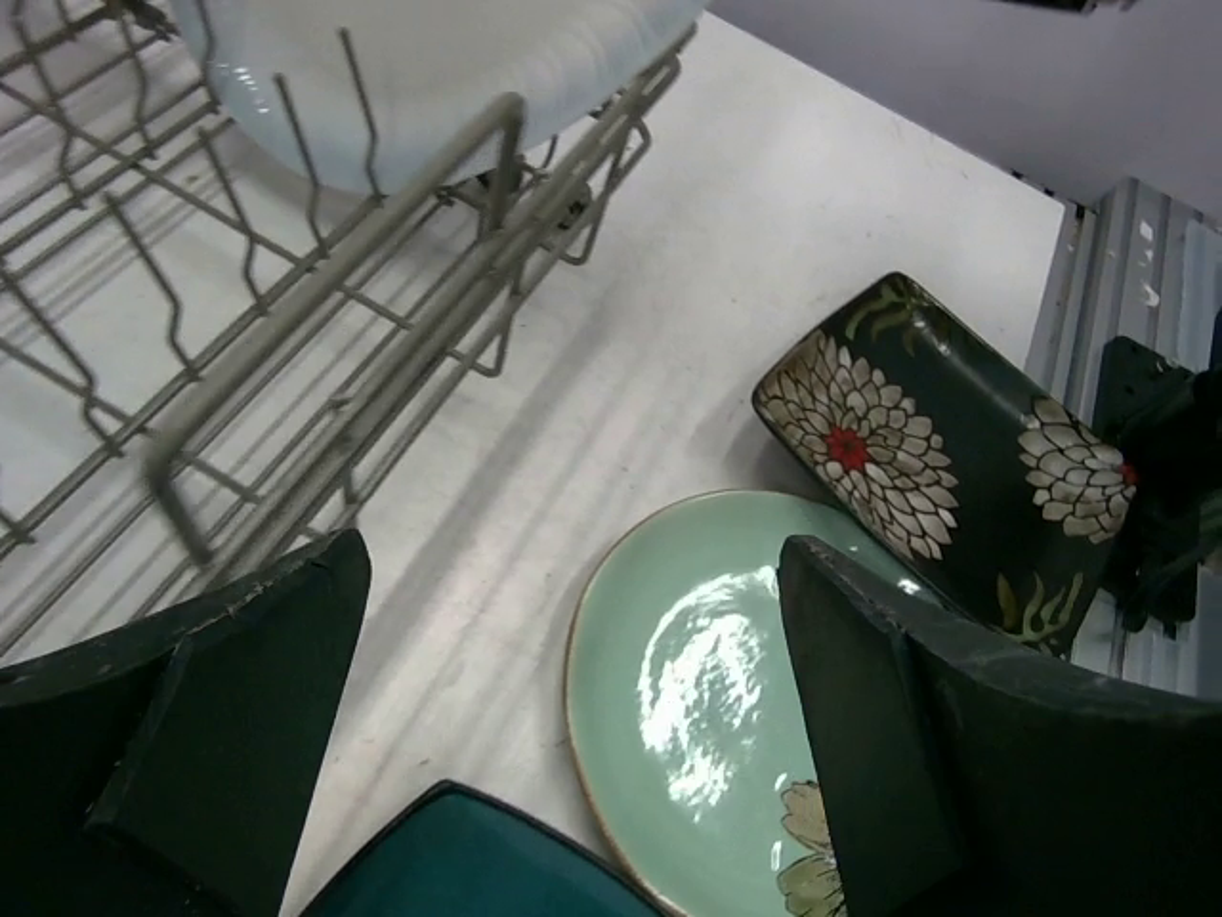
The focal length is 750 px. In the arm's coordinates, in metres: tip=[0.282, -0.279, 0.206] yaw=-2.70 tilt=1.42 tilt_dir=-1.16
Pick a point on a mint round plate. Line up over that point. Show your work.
Mint round plate: at (680, 692)
Spot straight below the gripper: (481, 732)
Offset right in the image ≈ 0.087 m
Offset up in the image ≈ 0.022 m
Image right, in the arm's axes = (cos(yaw), sin(yaw)) = (cos(-2.70), sin(-2.70)) = (-0.904, -0.427)
Image up, in the arm's axes = (-sin(yaw), cos(yaw)) = (0.427, -0.904)
Move = offset right * image right + offset up * image up = 0.087 * (-0.904, -0.427) + 0.022 * (0.427, -0.904) = (-0.069, -0.057) m
Goal = tip + move = (0.282, -0.279) + (-0.069, -0.057) = (0.213, -0.336) m
Distance to move = sqrt((-0.069)^2 + (-0.057)^2) = 0.089 m
Lined up already (within 0.02 m)? 0.089 >= 0.02, so no
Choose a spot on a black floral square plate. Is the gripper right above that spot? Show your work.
Black floral square plate: at (974, 476)
Spot straight below the gripper: (481, 732)
Offset right in the image ≈ 0.260 m
Offset up in the image ≈ 0.147 m
Image right, in the arm's axes = (cos(yaw), sin(yaw)) = (cos(-2.70), sin(-2.70)) = (-0.904, -0.427)
Image up, in the arm's axes = (-sin(yaw), cos(yaw)) = (0.427, -0.904)
Move = offset right * image right + offset up * image up = 0.260 * (-0.904, -0.427) + 0.147 * (0.427, -0.904) = (-0.172, -0.244) m
Goal = tip + move = (0.282, -0.279) + (-0.172, -0.244) = (0.110, -0.523) m
Distance to move = sqrt((-0.172)^2 + (-0.244)^2) = 0.299 m
Lined up (within 0.02 m)? 0.299 >= 0.02, so no
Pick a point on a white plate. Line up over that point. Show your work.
White plate: at (440, 58)
Spot straight below the gripper: (481, 732)
Offset right in the image ≈ -0.052 m
Offset up in the image ≈ 0.264 m
Image right, in the arm's axes = (cos(yaw), sin(yaw)) = (cos(-2.70), sin(-2.70)) = (-0.904, -0.427)
Image up, in the arm's axes = (-sin(yaw), cos(yaw)) = (0.427, -0.904)
Move = offset right * image right + offset up * image up = -0.052 * (-0.904, -0.427) + 0.264 * (0.427, -0.904) = (0.160, -0.216) m
Goal = tip + move = (0.282, -0.279) + (0.160, -0.216) = (0.442, -0.495) m
Distance to move = sqrt(0.160^2 + (-0.216)^2) = 0.269 m
Lined up already (within 0.02 m)? 0.269 >= 0.02, so no
